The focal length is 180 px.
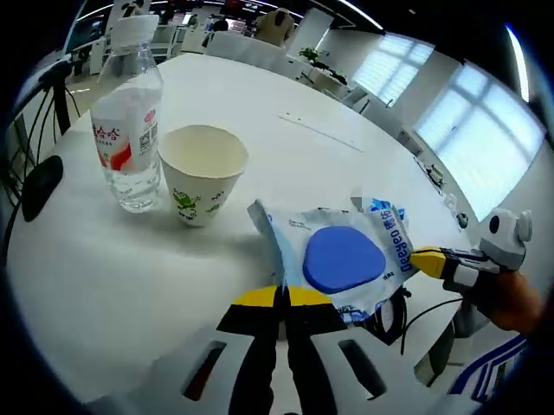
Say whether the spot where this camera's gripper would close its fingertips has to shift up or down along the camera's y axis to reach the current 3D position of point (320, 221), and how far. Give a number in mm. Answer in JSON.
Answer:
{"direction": "up", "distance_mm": 33}

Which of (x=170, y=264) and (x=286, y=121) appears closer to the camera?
(x=170, y=264)

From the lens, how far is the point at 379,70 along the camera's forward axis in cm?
259.9

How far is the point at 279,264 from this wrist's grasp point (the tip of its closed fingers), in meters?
0.009

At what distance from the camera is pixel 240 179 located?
233mm

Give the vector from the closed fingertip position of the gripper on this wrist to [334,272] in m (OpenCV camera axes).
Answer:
(0.051, 0.012, 0.034)

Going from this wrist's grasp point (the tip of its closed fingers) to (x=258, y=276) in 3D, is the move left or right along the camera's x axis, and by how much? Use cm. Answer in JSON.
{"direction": "left", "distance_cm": 2.1}

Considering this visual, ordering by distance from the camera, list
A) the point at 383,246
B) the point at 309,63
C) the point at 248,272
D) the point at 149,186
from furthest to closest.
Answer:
1. the point at 309,63
2. the point at 383,246
3. the point at 248,272
4. the point at 149,186

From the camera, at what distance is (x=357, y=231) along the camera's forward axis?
0.664 feet

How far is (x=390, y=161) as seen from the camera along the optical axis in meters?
0.644

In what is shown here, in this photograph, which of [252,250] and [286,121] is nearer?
[252,250]

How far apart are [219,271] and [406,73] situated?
382.1cm

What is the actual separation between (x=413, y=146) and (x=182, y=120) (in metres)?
2.549

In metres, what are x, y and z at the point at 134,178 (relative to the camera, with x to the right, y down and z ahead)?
(-0.117, -0.022, 0.109)

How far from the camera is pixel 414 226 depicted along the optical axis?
0.395 metres

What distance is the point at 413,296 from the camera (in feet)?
0.789

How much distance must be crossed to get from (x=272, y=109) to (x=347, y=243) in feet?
1.249

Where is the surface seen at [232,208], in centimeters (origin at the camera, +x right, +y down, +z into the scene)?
(-5.6, 0.3, 20.1)

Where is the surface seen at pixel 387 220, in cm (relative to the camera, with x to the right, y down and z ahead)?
(13.6, 1.8, 20.9)

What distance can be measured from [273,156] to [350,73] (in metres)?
4.709

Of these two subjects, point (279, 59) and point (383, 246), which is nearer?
point (383, 246)

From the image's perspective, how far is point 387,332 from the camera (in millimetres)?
172

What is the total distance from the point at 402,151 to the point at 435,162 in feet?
5.073

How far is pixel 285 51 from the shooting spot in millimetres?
770

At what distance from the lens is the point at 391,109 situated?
7.949ft

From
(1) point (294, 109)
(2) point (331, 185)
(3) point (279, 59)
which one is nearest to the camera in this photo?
(2) point (331, 185)

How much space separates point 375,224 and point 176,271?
230 millimetres
